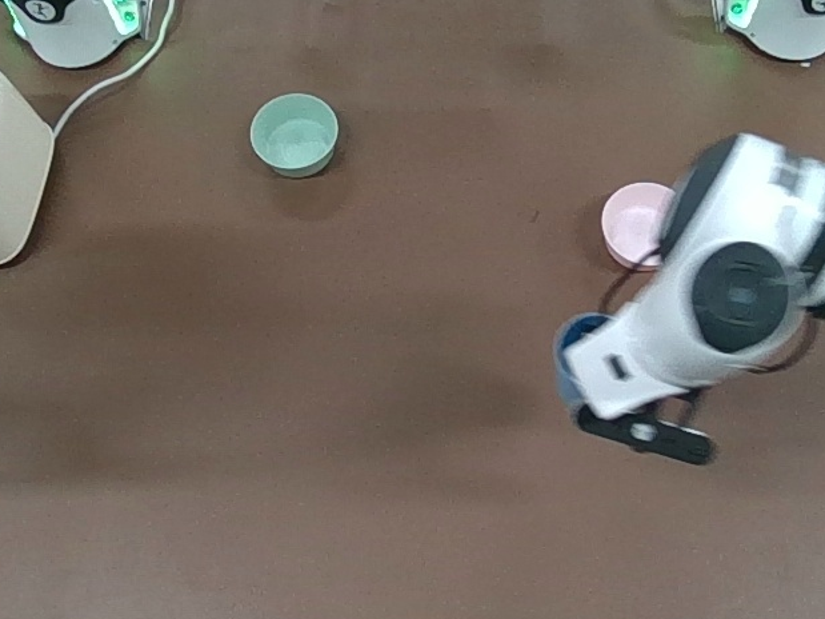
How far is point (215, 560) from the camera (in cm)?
104.8
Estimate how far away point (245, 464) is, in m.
1.09
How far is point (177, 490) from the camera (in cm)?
108.0
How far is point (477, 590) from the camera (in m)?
1.03
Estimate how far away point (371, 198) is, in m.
1.21
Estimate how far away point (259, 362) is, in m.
1.14
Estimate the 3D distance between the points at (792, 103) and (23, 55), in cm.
112.4
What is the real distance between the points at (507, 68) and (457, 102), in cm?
9.5
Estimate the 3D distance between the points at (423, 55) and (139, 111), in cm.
42.1
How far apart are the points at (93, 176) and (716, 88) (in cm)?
89.8
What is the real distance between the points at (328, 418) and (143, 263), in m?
0.34
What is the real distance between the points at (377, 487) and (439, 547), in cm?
10.4
